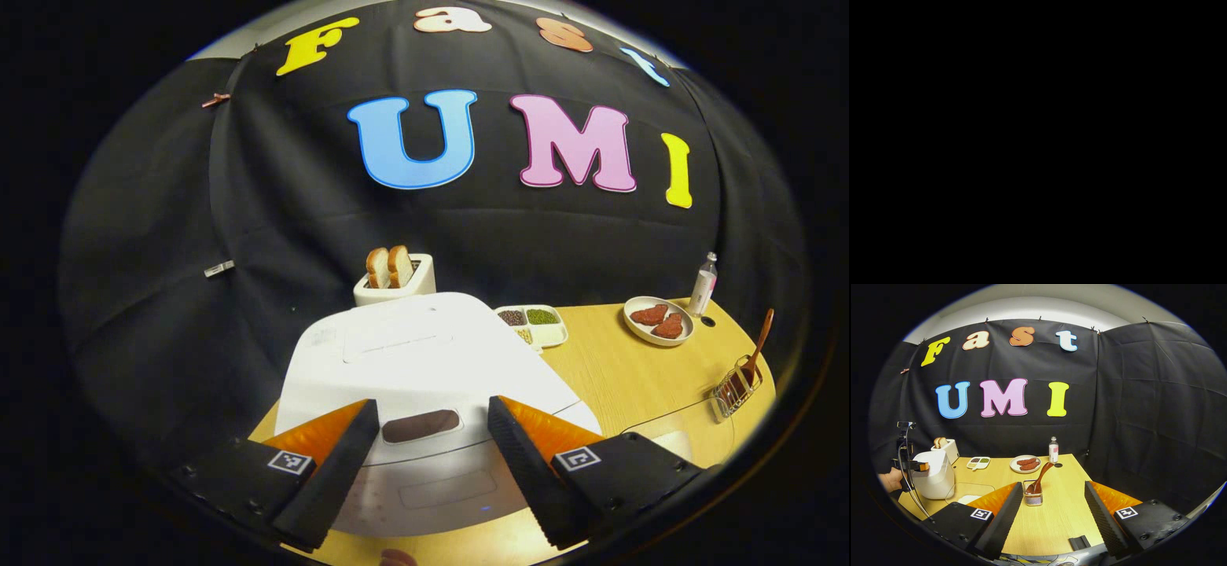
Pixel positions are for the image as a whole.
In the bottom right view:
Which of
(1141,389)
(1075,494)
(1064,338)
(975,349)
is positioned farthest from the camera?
(1064,338)

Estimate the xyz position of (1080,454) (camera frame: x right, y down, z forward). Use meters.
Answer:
(0.372, 0.310, 1.077)

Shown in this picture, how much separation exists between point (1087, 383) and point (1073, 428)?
0.460 meters

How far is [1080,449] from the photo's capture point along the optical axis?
106.5cm

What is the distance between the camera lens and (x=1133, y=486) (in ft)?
1.959

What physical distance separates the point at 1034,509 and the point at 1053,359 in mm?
1104

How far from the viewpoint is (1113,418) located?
0.827 metres

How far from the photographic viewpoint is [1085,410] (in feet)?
3.258

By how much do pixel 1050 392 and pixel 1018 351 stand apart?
46.2cm

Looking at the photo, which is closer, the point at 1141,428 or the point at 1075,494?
the point at 1075,494

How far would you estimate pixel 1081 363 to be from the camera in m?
0.909

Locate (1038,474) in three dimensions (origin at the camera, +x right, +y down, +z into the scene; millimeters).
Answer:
(-9, 319, 663)

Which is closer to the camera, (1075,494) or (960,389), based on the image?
(1075,494)

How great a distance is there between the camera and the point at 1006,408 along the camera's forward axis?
0.906 m

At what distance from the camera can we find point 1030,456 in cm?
84.0

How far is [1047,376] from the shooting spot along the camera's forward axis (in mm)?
896

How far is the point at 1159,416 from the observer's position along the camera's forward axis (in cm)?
47.6

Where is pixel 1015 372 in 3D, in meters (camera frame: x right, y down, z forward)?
(-0.181, -0.444, 0.858)

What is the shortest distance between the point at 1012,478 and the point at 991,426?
19.08 inches

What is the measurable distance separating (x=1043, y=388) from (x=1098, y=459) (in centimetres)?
81.5

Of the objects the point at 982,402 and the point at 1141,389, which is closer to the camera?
the point at 1141,389

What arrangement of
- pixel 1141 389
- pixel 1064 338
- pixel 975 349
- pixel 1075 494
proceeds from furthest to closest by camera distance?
pixel 1064 338 > pixel 975 349 > pixel 1141 389 > pixel 1075 494

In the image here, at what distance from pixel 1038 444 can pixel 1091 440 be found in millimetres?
474
